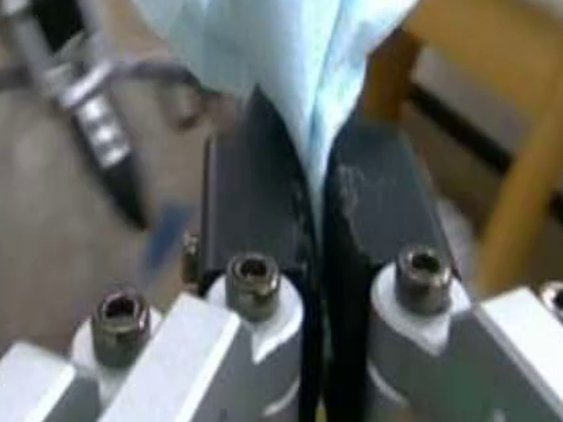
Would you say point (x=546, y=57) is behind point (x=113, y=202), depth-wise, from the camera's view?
yes

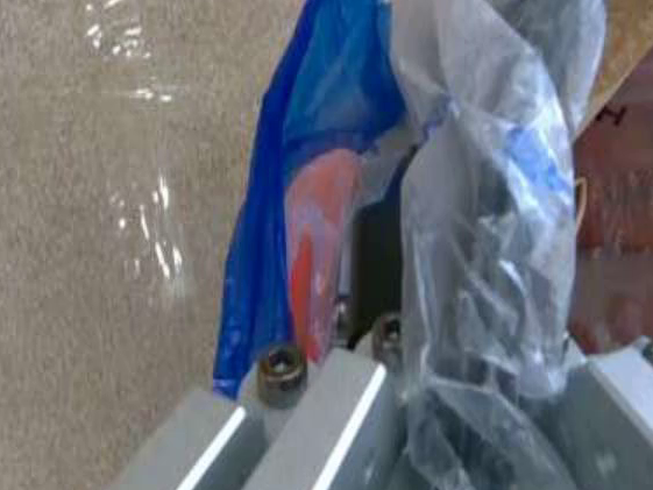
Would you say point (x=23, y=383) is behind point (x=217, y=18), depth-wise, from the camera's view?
no

